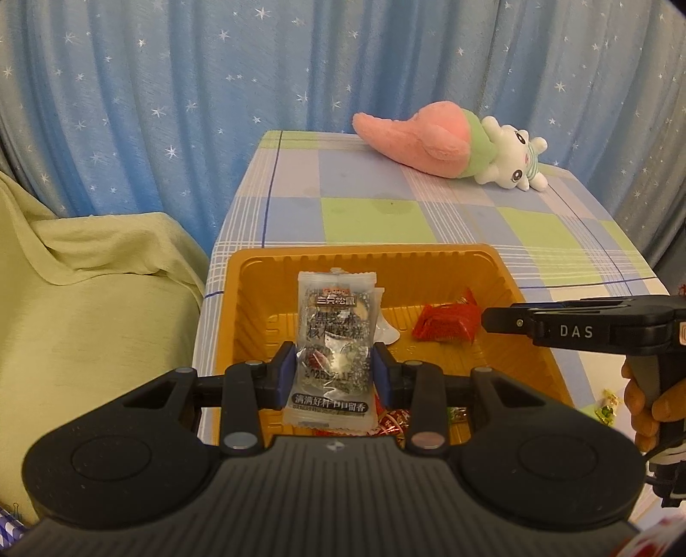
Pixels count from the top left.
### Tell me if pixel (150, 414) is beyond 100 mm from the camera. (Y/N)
N

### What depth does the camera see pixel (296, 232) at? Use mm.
407 mm

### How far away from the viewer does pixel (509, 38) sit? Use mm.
492 mm

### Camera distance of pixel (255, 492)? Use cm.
4.5 cm

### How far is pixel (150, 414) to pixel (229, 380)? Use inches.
1.2 in

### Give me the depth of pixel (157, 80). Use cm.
53.9 cm

